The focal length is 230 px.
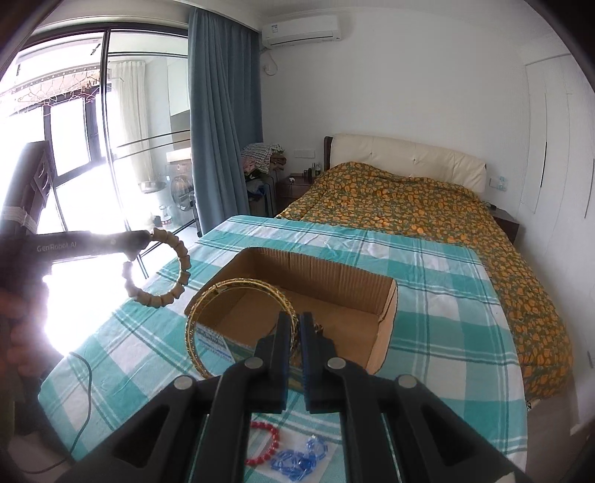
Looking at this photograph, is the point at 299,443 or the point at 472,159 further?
the point at 472,159

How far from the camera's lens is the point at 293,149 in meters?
2.440

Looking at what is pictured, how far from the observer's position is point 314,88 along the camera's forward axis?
1957mm

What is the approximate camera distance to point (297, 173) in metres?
2.578

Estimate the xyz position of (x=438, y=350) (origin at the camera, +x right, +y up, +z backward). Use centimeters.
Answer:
(25.0, -16.1, -31.1)

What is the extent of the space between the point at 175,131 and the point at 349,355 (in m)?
3.050

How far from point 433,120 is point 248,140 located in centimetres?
204.2

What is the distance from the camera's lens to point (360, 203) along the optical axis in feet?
5.659

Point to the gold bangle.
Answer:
(208, 305)

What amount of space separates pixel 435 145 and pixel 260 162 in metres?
1.836

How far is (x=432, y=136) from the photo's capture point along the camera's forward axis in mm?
1743

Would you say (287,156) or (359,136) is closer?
(359,136)

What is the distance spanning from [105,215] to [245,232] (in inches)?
100.48

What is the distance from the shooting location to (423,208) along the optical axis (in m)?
1.623

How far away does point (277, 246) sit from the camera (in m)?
0.633

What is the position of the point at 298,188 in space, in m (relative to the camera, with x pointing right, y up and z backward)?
(0.052, 0.758, -2.442)

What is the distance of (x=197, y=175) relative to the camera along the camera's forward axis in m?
1.673
